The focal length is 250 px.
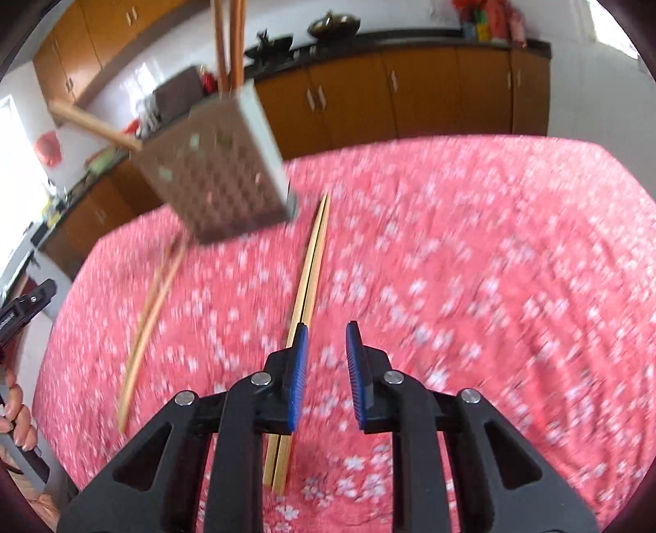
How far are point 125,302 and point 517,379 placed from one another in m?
0.424

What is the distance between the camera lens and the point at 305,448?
0.122 metres

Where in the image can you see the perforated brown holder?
(217, 172)

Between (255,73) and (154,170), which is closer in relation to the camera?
(154,170)

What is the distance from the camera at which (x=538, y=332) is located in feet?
0.400

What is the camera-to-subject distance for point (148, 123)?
1.425 meters

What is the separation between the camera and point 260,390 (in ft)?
0.237

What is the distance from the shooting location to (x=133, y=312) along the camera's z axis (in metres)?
0.245

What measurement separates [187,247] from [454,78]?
4.885 feet

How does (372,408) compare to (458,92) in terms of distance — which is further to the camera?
(458,92)

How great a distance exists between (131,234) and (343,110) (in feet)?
3.853

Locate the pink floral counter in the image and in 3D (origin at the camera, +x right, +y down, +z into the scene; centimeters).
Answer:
(471, 266), at (11.1, 0.0, 17.3)

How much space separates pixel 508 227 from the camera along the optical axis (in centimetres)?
18.6

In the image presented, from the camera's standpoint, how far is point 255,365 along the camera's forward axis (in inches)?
6.59

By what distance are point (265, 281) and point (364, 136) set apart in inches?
51.95

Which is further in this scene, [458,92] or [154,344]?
[458,92]

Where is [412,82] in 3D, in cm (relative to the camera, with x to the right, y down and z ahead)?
(44.7, -96.9, 101.6)

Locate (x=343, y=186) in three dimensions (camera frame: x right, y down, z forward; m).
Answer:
(0.018, -0.093, 0.285)

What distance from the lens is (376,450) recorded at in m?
0.112
